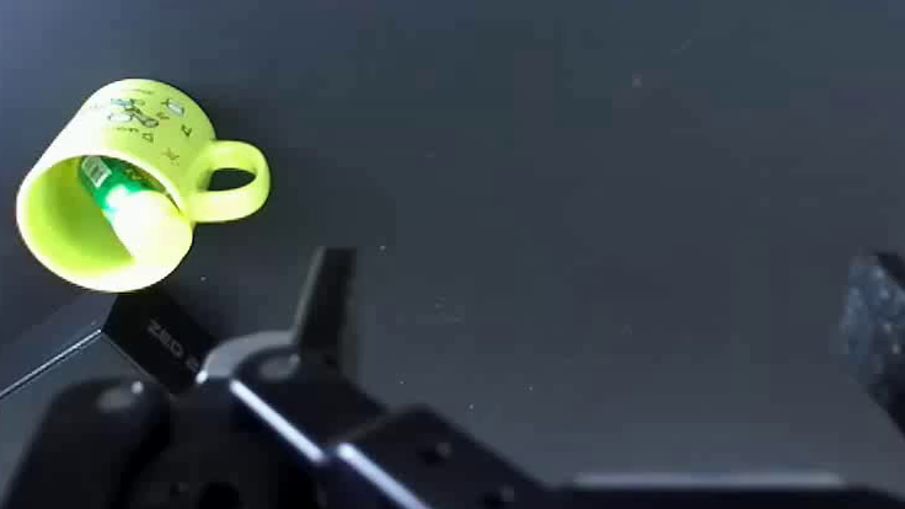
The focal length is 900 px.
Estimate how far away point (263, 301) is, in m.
0.61
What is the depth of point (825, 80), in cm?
55.1
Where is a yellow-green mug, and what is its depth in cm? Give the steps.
Position in the image: (143, 126)
Edges: (72, 282), (203, 113)
Span in the image = √((203 - 72)² + (282 - 113)²) = 214 px
Actual span ≈ 11.8 cm
Distance from the camera = focal length · actual span / span in the image = 900 · 11.8 / 214 = 49.6 cm
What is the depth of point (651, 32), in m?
0.53
